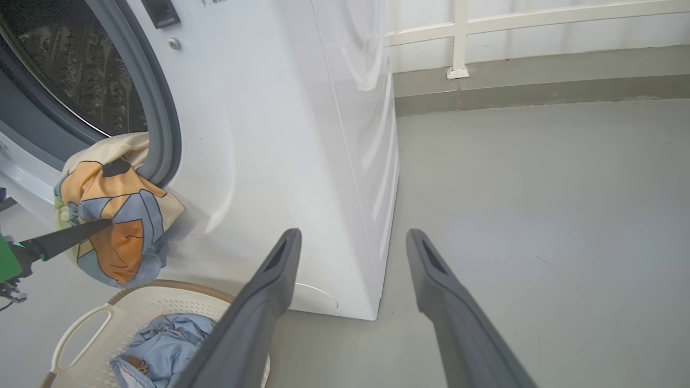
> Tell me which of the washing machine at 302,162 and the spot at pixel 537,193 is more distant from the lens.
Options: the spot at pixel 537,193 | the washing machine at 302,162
the spot at pixel 537,193
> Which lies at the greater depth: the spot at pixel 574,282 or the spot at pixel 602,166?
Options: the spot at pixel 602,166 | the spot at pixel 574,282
the spot at pixel 602,166
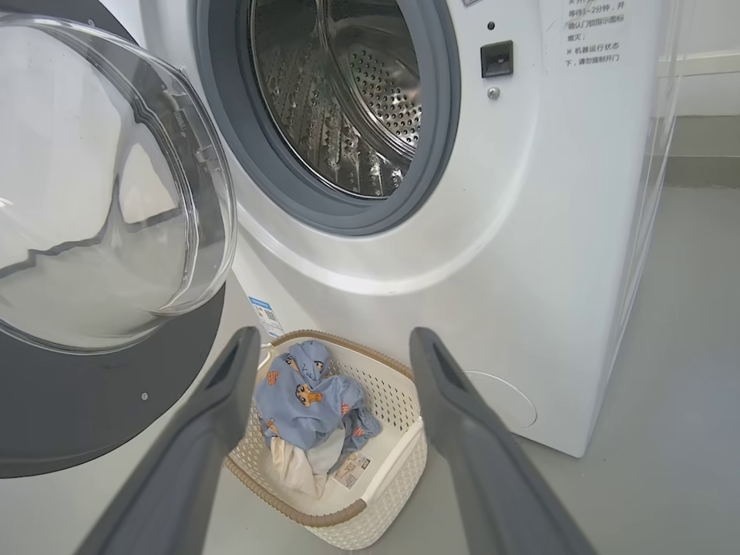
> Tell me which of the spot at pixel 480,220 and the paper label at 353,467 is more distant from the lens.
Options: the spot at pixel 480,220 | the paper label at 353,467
the paper label at 353,467
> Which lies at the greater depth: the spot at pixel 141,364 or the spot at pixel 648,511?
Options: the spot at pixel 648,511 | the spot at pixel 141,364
the spot at pixel 648,511
